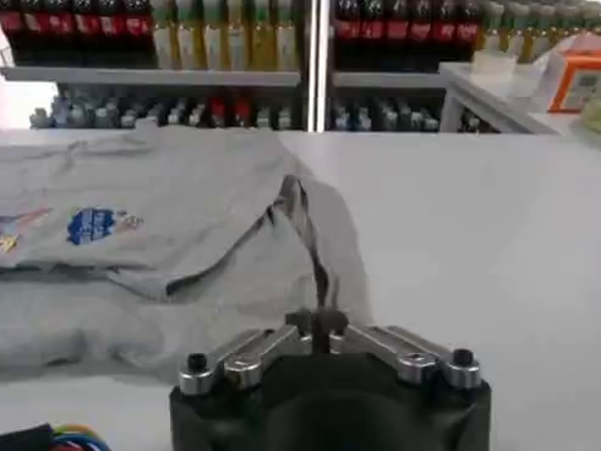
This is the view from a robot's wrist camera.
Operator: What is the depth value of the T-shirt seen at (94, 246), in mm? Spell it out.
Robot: three hundred ten millimetres
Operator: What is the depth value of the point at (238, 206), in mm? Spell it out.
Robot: three hundred sixty-four millimetres
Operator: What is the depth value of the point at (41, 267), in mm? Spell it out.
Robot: two hundred ninety millimetres
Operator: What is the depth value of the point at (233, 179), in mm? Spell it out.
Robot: four hundred twenty millimetres
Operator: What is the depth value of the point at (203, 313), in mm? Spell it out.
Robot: two hundred fifty-five millimetres
